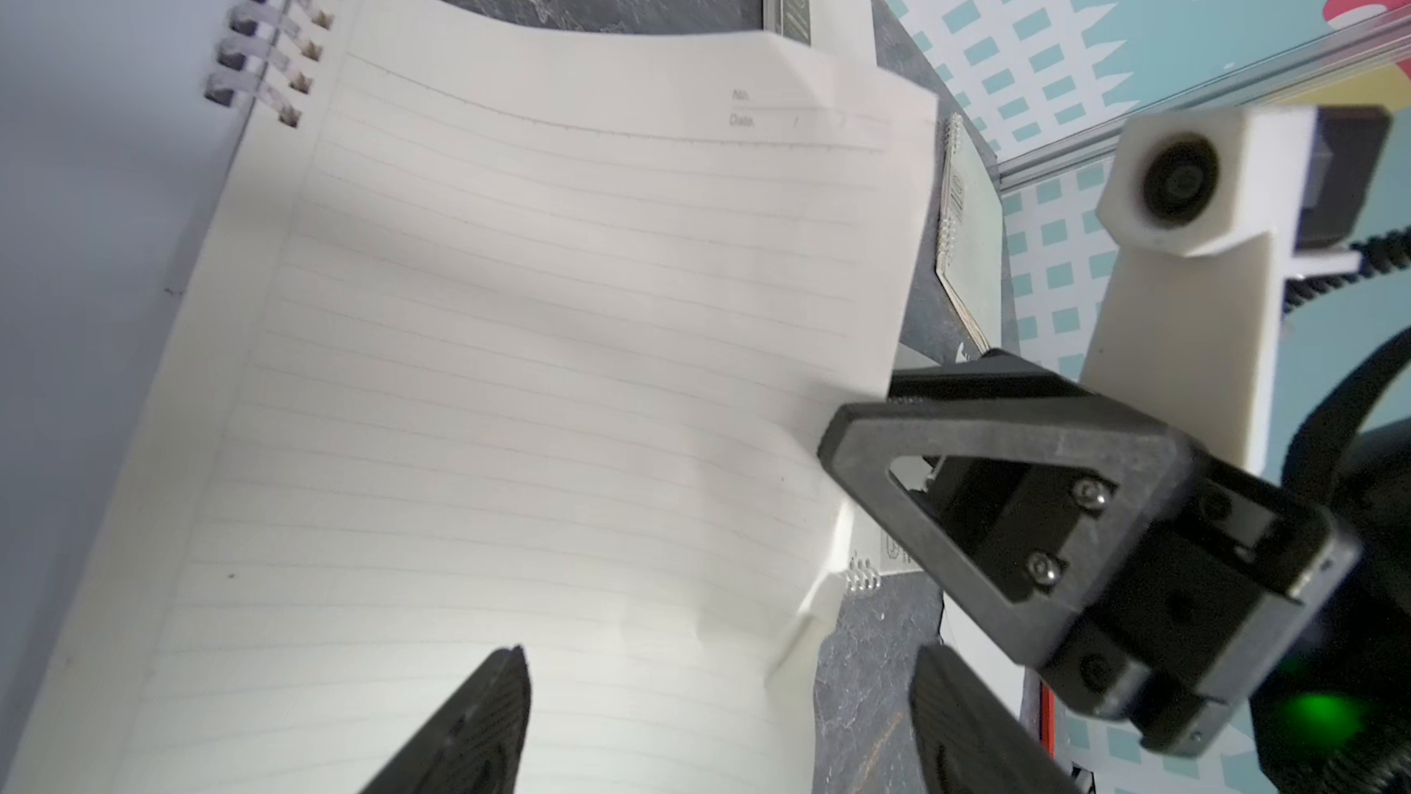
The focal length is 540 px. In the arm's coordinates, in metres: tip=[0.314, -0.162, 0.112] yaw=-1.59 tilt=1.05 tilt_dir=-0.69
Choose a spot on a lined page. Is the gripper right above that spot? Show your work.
Lined page: pixel (540, 316)
Where the gripper would land: (471, 628)
Error right in the image ≈ 0.009 m
Error up in the image ≈ 0.093 m
Image right, in the arm's axes = (cos(yaw), sin(yaw)) = (cos(-1.59), sin(-1.59)) = (-0.019, -1.000)
Image up, in the arm's axes = (-sin(yaw), cos(yaw)) = (1.000, -0.019)
Move = error right · image right + error up · image up = 0.009 · (-0.019, -1.000) + 0.093 · (1.000, -0.019) = (0.093, -0.011) m
Goal = tip + move = (0.314, -0.162) + (0.093, -0.011) = (0.407, -0.173) m
Distance to move = √(0.093² + (-0.011)²) = 0.094 m
Lined up (within 0.02 m)? 0.094 ≥ 0.02, so no
